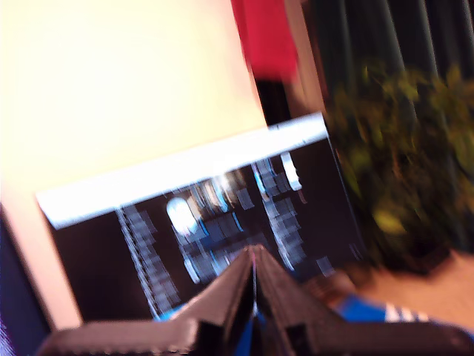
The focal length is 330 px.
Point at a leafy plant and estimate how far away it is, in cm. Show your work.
Location: (402, 129)
Edge pixels: (400, 72), (400, 254)
Size in the image = 254 − 72 = 182 px
True size ≈ 44.5 cm
Distance from the camera = focal length × true size / size in the image = 330 × 44.5 / 182 = 80.7 cm
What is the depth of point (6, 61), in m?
0.565
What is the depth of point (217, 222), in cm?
61.7
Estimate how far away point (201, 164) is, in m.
0.617
